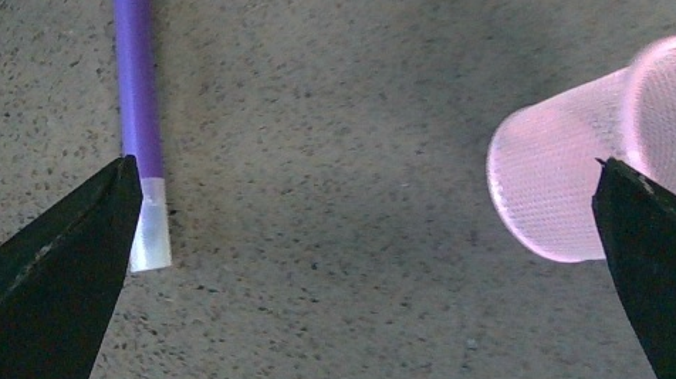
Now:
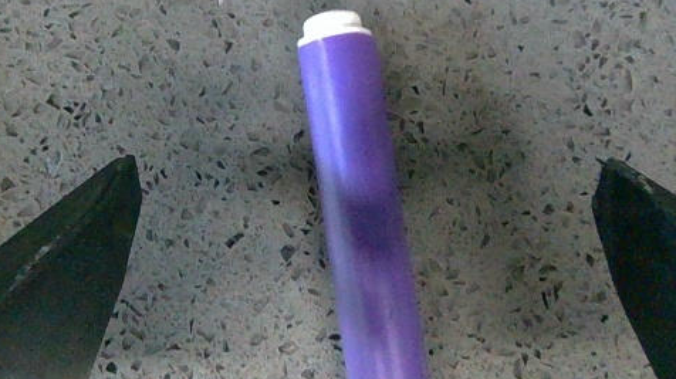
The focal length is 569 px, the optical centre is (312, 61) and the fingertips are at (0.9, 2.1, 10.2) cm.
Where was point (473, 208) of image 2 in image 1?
[188, 59]
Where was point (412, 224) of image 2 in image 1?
[159, 64]
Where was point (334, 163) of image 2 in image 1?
[125, 35]
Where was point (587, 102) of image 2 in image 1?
[244, 21]
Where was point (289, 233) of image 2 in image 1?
[100, 63]
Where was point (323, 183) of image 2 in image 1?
[118, 37]
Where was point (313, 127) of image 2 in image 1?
[117, 19]
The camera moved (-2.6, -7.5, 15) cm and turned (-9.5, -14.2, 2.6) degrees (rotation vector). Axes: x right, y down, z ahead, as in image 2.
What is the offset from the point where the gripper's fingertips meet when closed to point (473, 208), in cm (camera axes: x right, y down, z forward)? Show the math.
In image 1: (188, 59)
Lens distortion: small
With the camera's turn undone = (188, 59) rotated by (9.5, 14.2, -2.6) degrees = (328, -33)
Parallax in y = -33 − 208 = -241 px
Pixels from centre = -33 − 61 = -94 px
Depth = (focal length × move down − pixels from centre × move ahead) ÷ parallax = (569 × (-7.5) − (-94) × 15) ÷ (-241) = (-4267.5 − (-1410)) ÷ (-241) = -2857.5 ÷ (-241) = 11.9 cm
Right of the camera = (x − centre x) × depth ÷ focal length = (473 − 312) × 11.9 ÷ 569 = 3.4 cm
Down from the camera = (y − centre y) × depth ÷ focal length = (208 − 61) × 11.9 ÷ 569 = 3.1 cm
Offset = (right, down, depth) − fingertips = (3.4, 3.1, 11.9) − (0.9, 2.1, 10.2) = (2.5, 1.0, 1.7) cm
Would the fingertips close on that exact spot? maybe
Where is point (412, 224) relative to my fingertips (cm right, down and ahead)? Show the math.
In image 1: (159, 64)
Lens distortion: small
With the camera's turn undone = (159, 64) rotated by (9.5, 14.2, -2.6) degrees = (301, -26)
Parallax in y = -26 − 224 = -250 px
Pixels from centre = -26 − 61 = -87 px
Depth = (focal length × move down − pixels from centre × move ahead) ÷ parallax = (569 × (-7.5) − (-87) × 15) ÷ (-250) = (-4267.5 − (-1305)) ÷ (-250) = -2962.5 ÷ (-250) = 11.8 cm
Right of the camera = (x − centre x) × depth ÷ focal length = (412 − 312) × 11.8 ÷ 569 = 2.1 cm
Down from the camera = (y − centre y) × depth ÷ focal length = (224 − 61) × 11.8 ÷ 569 = 3.4 cm
Offset = (right, down, depth) − fingertips = (2.1, 3.4, 11.8) − (0.9, 2.1, 10.2) = (1.2, 1.3, 1.6) cm
Would the fingertips close on that exact spot? no
